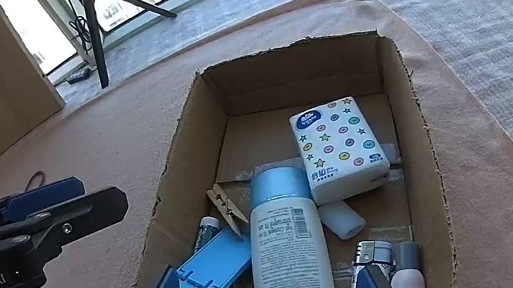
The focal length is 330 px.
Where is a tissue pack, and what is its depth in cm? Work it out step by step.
Location: (337, 145)
Edges: (303, 162), (376, 137)
Span in the image = √((376 − 303)² + (162 − 137)²) = 77 px
Physical span ≈ 5.3 cm
Depth = focal length × physical span / span in the image = 330 × 5.3 / 77 = 22.7 cm
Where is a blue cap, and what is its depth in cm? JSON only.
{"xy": [280, 184], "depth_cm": 22.6}
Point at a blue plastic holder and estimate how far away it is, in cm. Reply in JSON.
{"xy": [216, 268], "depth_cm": 20.8}
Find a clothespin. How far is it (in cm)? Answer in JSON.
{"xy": [226, 208], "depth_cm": 24.4}
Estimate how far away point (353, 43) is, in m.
0.244
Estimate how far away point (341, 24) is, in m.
0.362
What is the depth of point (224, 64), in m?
0.275
